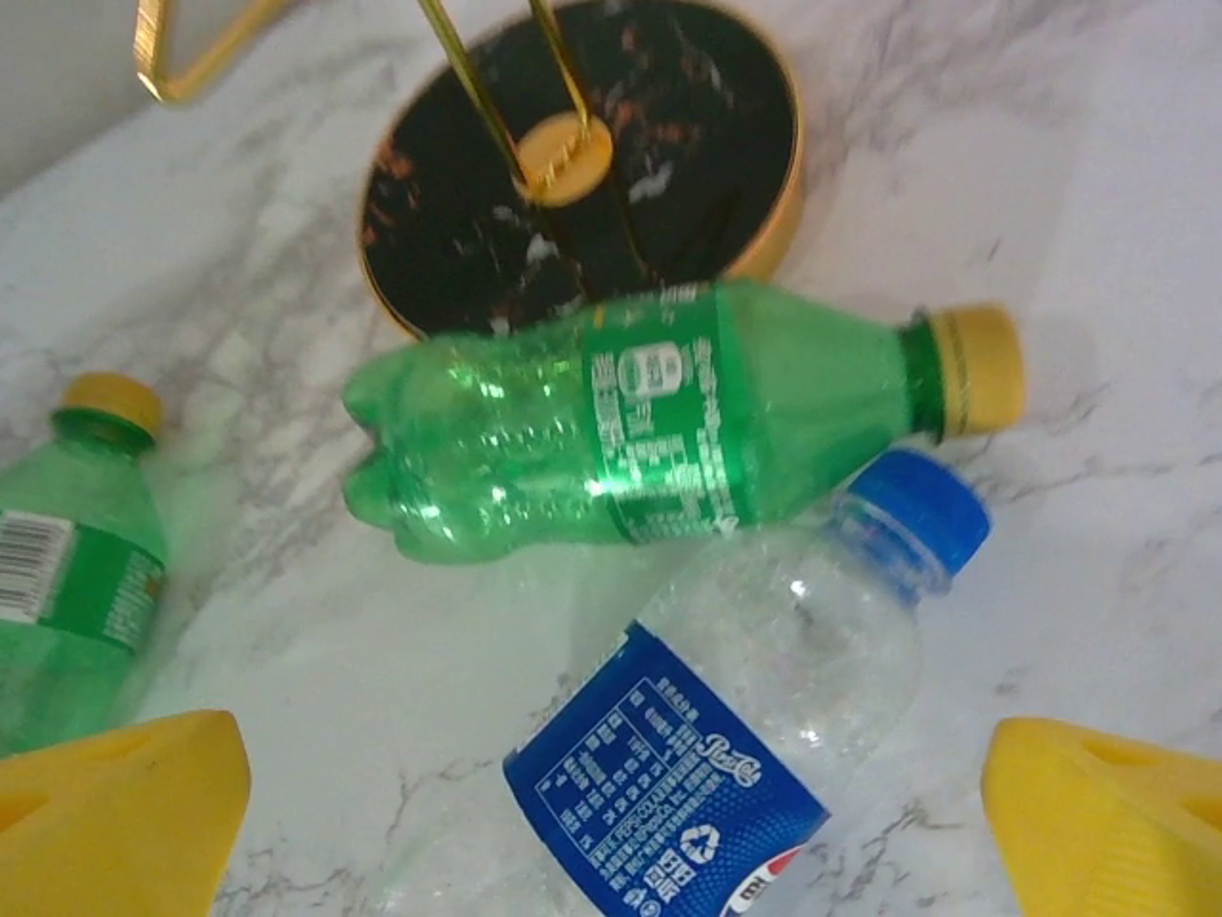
Query: Confirm or deny: the green bottle near (631, 440) is wider than 5.3 inches. Answer in JSON.
Result: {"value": false}
Query: Along its longest axis, how long is the green bottle near (631, 440), in inches? Answer in JSON.
Result: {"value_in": 6.0}
Query: What depth does the camera see the blue-capped bottle near (764, 698) at, in inches? Answer in JSON.
Result: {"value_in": 5.8}
Query: What distance separates the green bottle near (631, 440) from the camera, in inches? Answer in JSON.
Result: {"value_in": 6.4}
Query: Please compute the straight-line distance between the blue-capped bottle near (764, 698) and the green bottle near (631, 440). In inches, please. Answer in JSON.
Result: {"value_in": 2.3}
